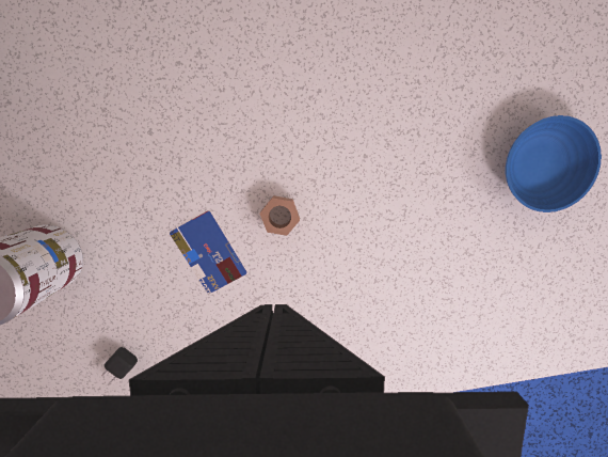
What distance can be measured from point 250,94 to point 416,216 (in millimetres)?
228

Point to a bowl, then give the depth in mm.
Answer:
(553,163), 439 mm

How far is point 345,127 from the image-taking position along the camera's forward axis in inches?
16.93

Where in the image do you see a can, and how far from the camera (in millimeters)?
(17, 272), 347 millimeters

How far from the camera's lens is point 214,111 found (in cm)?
42.4

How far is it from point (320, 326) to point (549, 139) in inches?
13.13

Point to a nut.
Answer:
(275, 226)

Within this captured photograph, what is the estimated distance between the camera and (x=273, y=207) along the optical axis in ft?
1.465

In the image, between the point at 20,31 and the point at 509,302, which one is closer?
the point at 20,31

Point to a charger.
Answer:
[121,363]

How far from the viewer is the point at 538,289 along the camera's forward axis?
18.68 inches

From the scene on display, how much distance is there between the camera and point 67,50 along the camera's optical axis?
0.408 meters

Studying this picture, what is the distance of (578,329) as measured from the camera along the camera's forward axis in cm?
48.7

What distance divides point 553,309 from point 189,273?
17.43 inches

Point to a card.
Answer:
(208, 252)

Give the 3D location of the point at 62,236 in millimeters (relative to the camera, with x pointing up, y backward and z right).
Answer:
(-9, -429, -263)

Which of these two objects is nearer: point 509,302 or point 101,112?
point 101,112

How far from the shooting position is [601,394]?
1.326 metres

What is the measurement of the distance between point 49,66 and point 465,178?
0.460 m

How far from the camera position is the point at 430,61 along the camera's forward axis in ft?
1.372

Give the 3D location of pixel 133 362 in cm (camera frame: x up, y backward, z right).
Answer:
(-16.0, -46.7, -20.3)
